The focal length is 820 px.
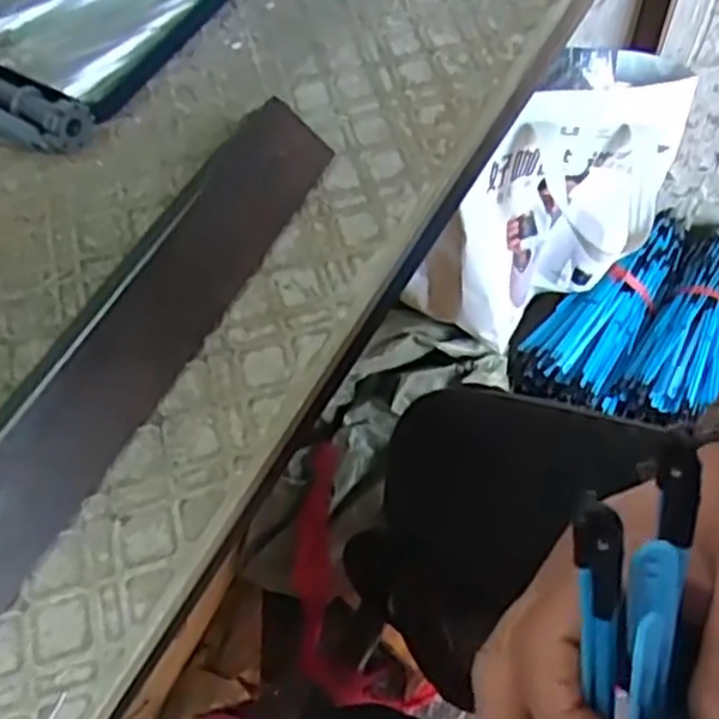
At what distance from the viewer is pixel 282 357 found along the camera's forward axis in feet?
1.027

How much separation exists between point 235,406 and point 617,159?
60.6 cm

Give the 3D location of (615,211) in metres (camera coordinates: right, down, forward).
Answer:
(0.275, -0.159, 0.851)

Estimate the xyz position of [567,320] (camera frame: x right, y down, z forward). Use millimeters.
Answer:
(245, -47, 943)

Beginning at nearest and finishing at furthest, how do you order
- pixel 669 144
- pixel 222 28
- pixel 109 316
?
pixel 109 316
pixel 222 28
pixel 669 144

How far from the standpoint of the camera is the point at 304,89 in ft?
1.238

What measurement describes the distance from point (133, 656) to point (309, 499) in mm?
708

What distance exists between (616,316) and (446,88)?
0.641 m

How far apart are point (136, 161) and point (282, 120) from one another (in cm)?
6.8

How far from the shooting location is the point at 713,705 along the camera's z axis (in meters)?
0.200

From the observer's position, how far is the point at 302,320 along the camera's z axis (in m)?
0.319

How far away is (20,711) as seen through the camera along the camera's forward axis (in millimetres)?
263

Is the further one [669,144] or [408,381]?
[408,381]

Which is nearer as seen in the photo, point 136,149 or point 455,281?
point 136,149

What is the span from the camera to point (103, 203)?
1.159 ft

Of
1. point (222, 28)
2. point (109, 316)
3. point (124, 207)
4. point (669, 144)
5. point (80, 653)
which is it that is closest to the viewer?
point (80, 653)

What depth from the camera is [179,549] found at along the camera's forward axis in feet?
0.928

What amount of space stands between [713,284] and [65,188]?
32.36 inches

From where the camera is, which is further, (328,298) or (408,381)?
(408,381)

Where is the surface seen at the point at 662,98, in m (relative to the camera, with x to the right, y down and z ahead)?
(0.279, -0.241, 0.721)

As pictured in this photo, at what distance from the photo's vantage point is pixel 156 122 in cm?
37.1

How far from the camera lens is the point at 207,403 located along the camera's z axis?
307 mm

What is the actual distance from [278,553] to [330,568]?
6.2 centimetres
